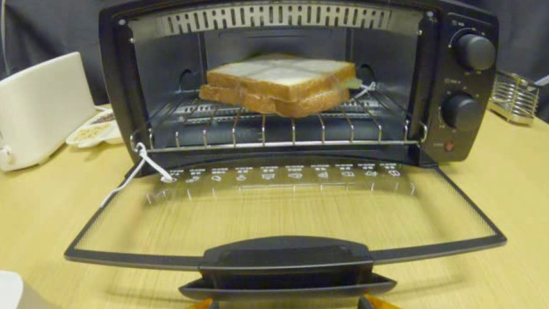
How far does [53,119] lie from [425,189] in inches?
19.77

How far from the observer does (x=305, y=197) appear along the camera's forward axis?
0.772ft

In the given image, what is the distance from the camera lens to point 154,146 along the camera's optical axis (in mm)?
245

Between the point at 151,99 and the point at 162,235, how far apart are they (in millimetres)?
139

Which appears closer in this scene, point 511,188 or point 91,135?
point 511,188

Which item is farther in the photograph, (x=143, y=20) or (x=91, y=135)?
(x=91, y=135)

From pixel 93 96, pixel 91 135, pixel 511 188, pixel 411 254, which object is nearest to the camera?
pixel 411 254

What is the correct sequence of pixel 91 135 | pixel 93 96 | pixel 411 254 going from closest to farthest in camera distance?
pixel 411 254 → pixel 91 135 → pixel 93 96

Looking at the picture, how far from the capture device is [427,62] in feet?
0.655

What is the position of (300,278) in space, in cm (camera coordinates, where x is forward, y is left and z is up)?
(12.7, -1.2, -6.9)

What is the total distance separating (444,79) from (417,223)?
0.139 m

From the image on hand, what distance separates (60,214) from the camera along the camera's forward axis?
0.750ft

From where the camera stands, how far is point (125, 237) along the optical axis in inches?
7.73

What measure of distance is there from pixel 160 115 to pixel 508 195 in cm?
36.5

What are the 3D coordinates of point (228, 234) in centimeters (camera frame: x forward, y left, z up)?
(19.8, 3.4, -6.5)

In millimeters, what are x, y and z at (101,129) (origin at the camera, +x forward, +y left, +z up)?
(384, 266, 55)

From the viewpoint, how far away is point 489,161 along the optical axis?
28.2cm

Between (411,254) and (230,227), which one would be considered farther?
(230,227)

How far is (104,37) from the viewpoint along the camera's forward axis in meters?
0.184

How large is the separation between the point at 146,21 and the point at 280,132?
0.166 metres

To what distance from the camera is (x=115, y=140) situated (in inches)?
13.79

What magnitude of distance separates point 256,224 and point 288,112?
0.330 feet

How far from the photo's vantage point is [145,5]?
6.89 inches
